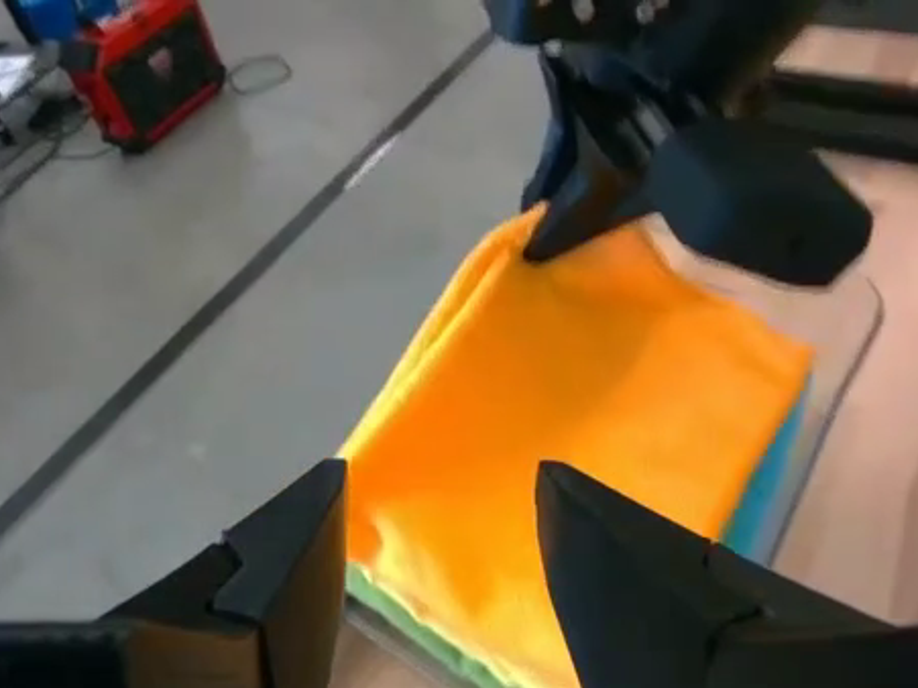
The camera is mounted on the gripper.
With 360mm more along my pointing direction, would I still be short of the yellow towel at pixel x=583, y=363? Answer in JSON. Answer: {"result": false}
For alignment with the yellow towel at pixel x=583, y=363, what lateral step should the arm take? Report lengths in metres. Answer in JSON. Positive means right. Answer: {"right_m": 0.080}
